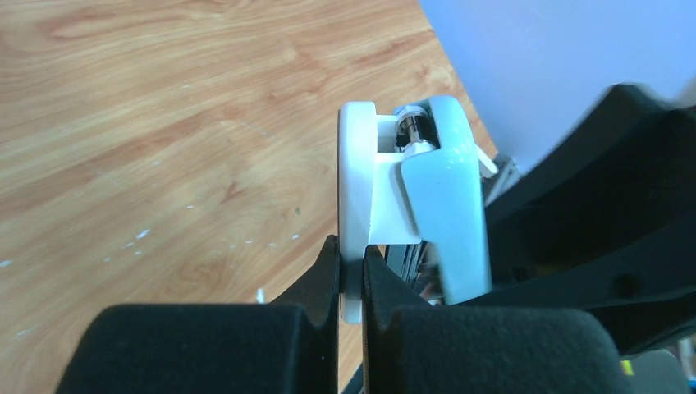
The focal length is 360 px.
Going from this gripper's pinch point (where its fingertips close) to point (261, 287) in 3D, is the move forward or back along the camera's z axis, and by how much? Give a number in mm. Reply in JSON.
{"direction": "forward", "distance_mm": 145}

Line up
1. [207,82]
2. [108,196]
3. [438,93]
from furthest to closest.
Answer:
[438,93] → [207,82] → [108,196]

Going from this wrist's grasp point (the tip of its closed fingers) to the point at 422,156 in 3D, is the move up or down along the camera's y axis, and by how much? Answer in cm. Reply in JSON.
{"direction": "up", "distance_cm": 3.0}

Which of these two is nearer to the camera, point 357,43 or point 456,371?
point 456,371

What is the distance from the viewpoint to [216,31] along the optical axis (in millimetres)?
328

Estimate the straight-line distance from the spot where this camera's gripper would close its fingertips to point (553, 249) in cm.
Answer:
9.8

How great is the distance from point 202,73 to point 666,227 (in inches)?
12.86

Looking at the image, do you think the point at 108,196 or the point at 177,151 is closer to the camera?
the point at 108,196

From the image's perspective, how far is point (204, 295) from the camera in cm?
26.3

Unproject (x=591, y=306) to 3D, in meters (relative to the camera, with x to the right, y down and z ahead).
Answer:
(0.080, 0.036, 0.118)

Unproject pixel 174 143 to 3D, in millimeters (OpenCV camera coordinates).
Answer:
(-141, -45, 276)

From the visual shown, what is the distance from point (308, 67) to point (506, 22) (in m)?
0.414

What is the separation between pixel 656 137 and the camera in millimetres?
130

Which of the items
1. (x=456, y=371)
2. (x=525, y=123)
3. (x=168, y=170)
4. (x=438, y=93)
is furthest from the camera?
(x=525, y=123)

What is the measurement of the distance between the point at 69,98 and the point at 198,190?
102mm

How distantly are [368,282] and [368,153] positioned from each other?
35mm

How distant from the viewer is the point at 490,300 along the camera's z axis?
0.441 feet

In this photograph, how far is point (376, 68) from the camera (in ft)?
1.589

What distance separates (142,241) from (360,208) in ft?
0.674

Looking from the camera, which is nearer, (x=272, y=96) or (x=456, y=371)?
(x=456, y=371)

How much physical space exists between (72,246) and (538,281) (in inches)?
10.19

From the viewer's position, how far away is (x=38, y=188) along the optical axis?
214mm

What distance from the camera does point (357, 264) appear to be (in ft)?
0.388

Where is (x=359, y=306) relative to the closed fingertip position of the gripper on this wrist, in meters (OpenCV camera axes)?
(0.002, 0.019, -0.024)

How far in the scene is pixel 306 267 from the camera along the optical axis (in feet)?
1.080

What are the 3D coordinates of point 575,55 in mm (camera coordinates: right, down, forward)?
(368, -241, 582)

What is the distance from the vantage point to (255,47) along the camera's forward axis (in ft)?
1.161
